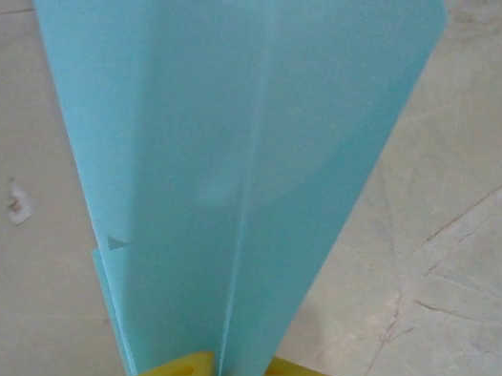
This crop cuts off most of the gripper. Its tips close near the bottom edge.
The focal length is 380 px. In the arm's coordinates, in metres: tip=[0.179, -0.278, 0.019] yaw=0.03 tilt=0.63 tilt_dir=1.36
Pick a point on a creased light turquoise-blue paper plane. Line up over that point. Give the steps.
Creased light turquoise-blue paper plane: pixel (228, 123)
Spot straight below the gripper: (227, 372)
Gap right in the image ≈ 0.001 m
Gap up in the image ≈ 0.065 m
Image right, in the arm's axes = (cos(yaw), sin(yaw)) = (cos(0.03), sin(0.03)) = (1.000, 0.030)
Image up, in the arm's axes = (-sin(yaw), cos(yaw)) = (-0.030, 1.000)
Move = gap right × image right + gap up × image up = 0.001 × (1.000, 0.030) + 0.065 × (-0.030, 1.000) = (-0.001, 0.065) m
New position = tip + move = (0.179, -0.278) + (-0.001, 0.065) = (0.178, -0.213) m
Length of the move = √((-0.001)² + 0.065²) = 0.065 m
Lined up already (within 0.02 m)? 0.065 ≥ 0.02, so no
